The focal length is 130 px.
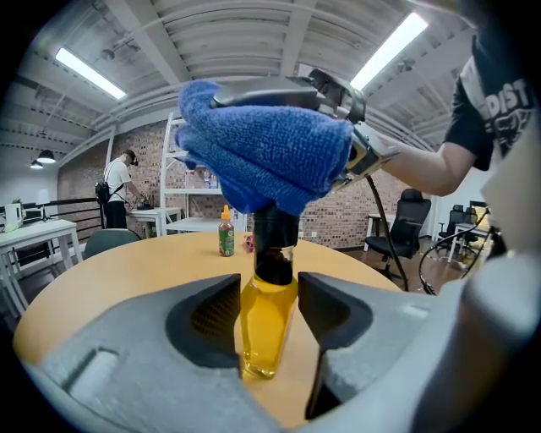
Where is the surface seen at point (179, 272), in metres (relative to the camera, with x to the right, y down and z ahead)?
(-0.254, 0.169, 0.295)

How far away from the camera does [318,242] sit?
216.0 centimetres

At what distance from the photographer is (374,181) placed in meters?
2.142

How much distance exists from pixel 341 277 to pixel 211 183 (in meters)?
1.435

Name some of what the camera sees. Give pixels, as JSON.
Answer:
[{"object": "bottle", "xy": [264, 334]}]

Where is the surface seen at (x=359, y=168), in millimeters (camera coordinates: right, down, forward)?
(92, -46, 113)

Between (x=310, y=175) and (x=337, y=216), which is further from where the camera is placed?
(x=337, y=216)

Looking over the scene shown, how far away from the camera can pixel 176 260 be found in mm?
358

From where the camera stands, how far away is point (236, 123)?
72 mm

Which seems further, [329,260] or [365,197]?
[365,197]

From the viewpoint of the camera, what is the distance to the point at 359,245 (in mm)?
2267

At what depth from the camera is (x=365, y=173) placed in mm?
119

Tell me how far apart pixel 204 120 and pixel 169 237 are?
701 millimetres

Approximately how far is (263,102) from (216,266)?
40.5cm

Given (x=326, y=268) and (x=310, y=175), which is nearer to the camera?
(x=310, y=175)

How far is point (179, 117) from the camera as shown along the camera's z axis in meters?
1.660

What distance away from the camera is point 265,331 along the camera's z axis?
9.0cm

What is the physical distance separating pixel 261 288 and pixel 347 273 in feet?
1.185
